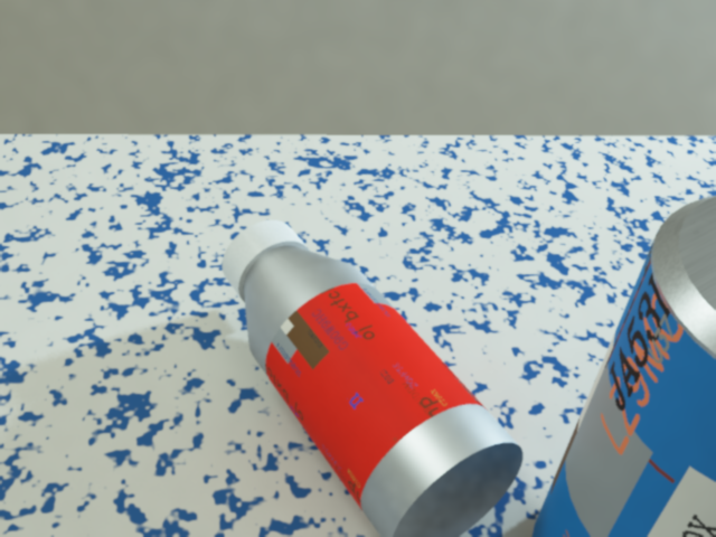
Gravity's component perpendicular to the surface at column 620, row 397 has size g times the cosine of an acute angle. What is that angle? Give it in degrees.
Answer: 90°
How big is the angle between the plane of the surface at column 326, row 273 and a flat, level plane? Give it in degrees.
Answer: 6°
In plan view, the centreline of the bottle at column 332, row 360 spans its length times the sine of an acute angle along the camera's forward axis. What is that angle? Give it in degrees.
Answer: 57°
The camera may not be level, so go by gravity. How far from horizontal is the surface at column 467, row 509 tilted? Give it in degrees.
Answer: 90°
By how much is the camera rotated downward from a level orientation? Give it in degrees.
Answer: 42°
